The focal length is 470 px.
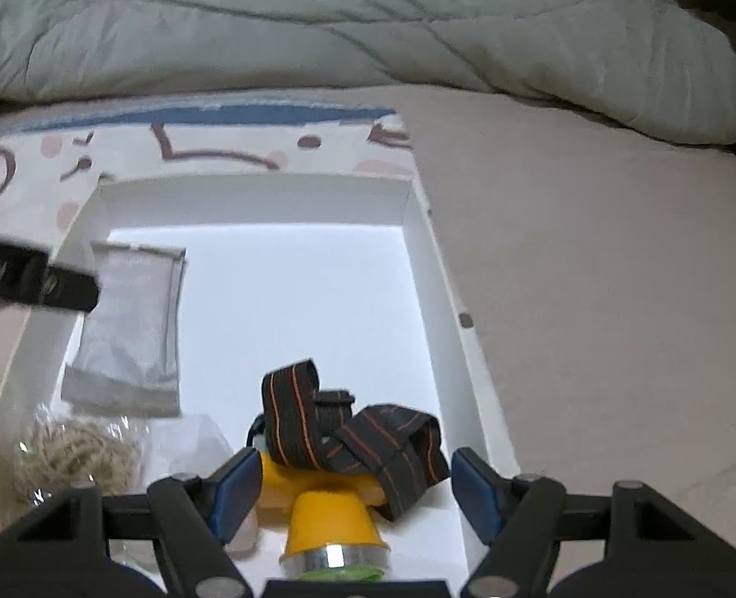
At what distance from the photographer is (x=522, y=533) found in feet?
0.221

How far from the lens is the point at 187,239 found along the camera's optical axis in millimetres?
368

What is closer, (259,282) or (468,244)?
(259,282)

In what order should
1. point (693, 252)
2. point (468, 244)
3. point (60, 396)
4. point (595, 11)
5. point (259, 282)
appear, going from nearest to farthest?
point (60, 396)
point (259, 282)
point (468, 244)
point (693, 252)
point (595, 11)

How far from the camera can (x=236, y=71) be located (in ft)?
1.937

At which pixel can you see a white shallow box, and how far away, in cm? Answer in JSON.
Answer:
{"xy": [433, 259], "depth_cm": 32.2}

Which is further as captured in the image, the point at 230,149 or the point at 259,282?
the point at 230,149

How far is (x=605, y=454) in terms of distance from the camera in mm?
295

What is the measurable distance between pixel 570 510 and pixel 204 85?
0.684 m

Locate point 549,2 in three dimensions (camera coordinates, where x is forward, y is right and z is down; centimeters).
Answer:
(68.6, 33.2, -55.6)

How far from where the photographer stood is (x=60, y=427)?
213 mm

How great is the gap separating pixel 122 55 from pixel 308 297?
518 mm

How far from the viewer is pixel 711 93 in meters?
0.694

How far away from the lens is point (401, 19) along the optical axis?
0.612 metres

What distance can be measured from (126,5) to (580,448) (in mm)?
829

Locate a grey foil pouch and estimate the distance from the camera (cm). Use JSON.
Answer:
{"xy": [126, 339], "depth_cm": 27.3}

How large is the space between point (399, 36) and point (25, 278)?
65.3 cm

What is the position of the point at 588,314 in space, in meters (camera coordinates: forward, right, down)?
(0.391, 0.201, 0.011)

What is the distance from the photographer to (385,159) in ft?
1.517
